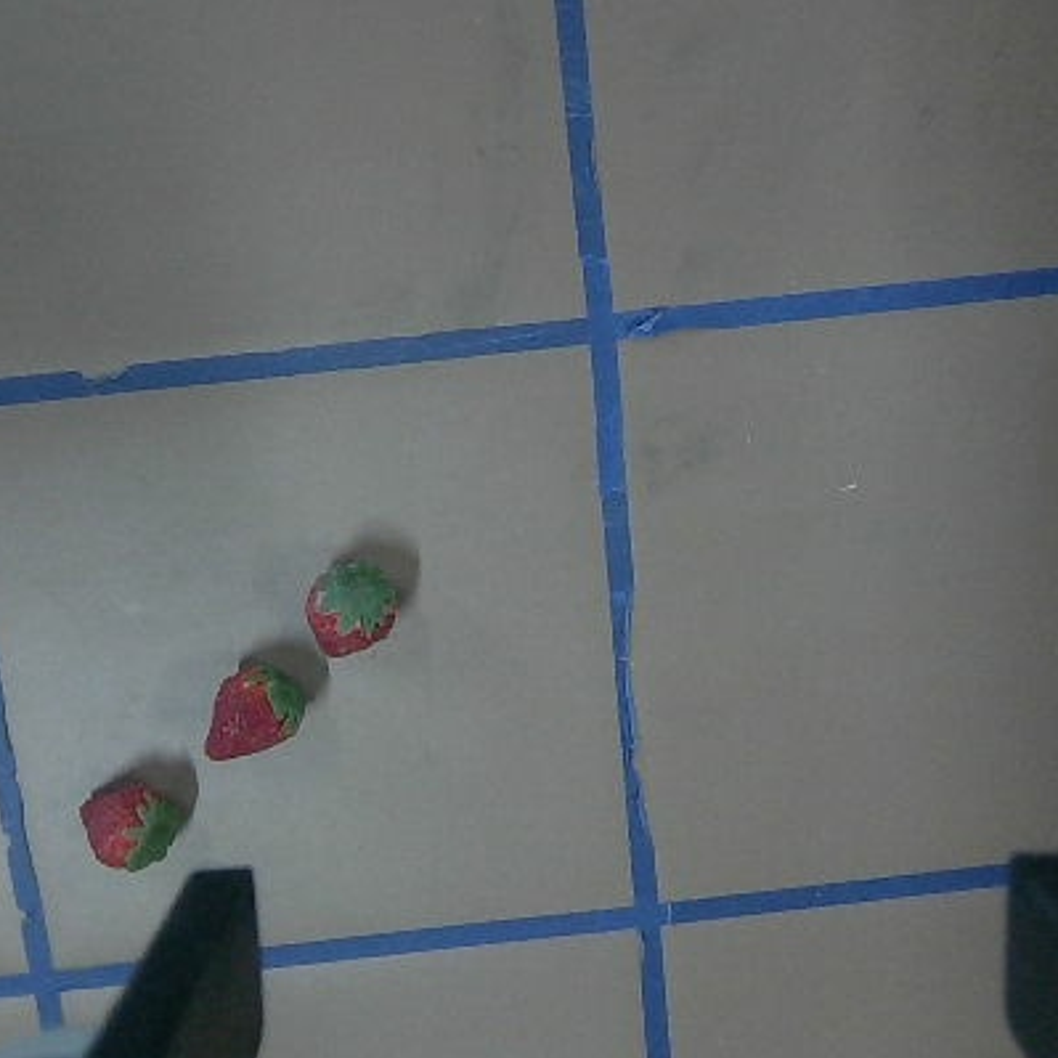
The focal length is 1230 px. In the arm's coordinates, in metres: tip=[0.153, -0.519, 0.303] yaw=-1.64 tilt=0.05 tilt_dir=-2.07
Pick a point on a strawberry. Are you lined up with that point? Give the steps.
Strawberry: pixel (348, 608)
Where the gripper would land: (537, 503)
Gap right in the image ≈ -0.070 m
Gap up in the image ≈ -0.033 m
Image right, in the arm's axes = (cos(yaw), sin(yaw)) = (cos(-1.64), sin(-1.64)) = (-0.069, -0.998)
Image up, in the arm's axes = (-sin(yaw), cos(yaw)) = (0.998, -0.069)
Move = gap right × image right + gap up × image up = -0.070 × (-0.069, -0.998) + (-0.033) × (0.998, -0.069) = (-0.028, 0.072) m
Goal = tip + move = (0.153, -0.519) + (-0.028, 0.072) = (0.125, -0.447) m
Length of the move = √((-0.028)² + 0.072²) = 0.077 m
Lined up (within 0.02 m)? 0.077 ≥ 0.02, so no
